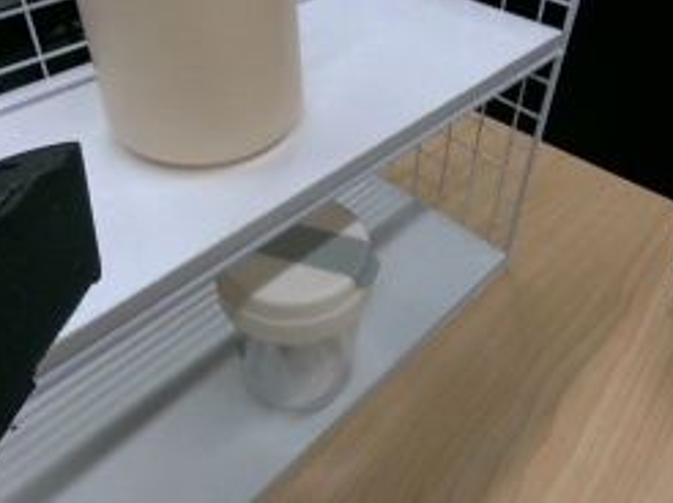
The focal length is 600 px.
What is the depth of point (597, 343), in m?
0.414
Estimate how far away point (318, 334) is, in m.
0.288
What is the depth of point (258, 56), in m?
0.214
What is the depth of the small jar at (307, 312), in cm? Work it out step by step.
True size ≈ 7.1 cm
Opposite edges: (237, 335), (372, 291)
Size in the image = √((372 - 237)² + (335 - 291)²) = 142 px
Depth = focal length × true size / size in the image = 600 × 7.1 / 142 = 30.0 cm
